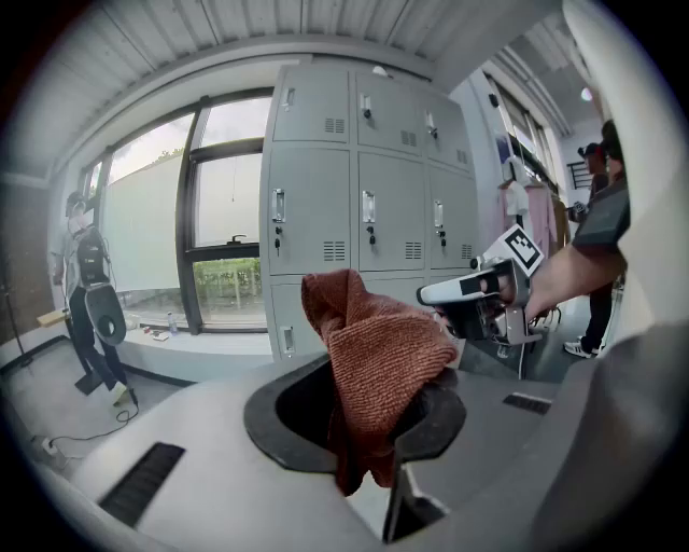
Is the cloth near (370, 362) further back in the scene than the grey lockers near (354, 205)?
Answer: no
What's the depth of point (362, 235) in this frame?
Answer: 51.3 cm
So how far away from us is point (438, 164) in this picture?
Answer: 51.4 cm
